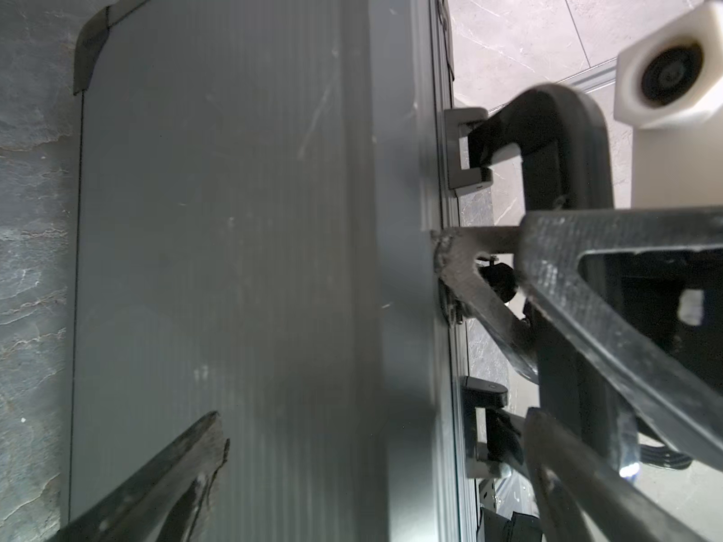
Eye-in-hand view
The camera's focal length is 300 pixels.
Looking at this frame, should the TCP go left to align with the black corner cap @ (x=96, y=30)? yes
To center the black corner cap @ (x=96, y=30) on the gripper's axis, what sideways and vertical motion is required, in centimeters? 19 cm left; 13 cm up.
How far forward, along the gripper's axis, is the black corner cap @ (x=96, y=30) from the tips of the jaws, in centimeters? About 18 cm.
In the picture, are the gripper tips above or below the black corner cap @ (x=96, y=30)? Below.
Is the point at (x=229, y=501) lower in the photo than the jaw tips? Yes.
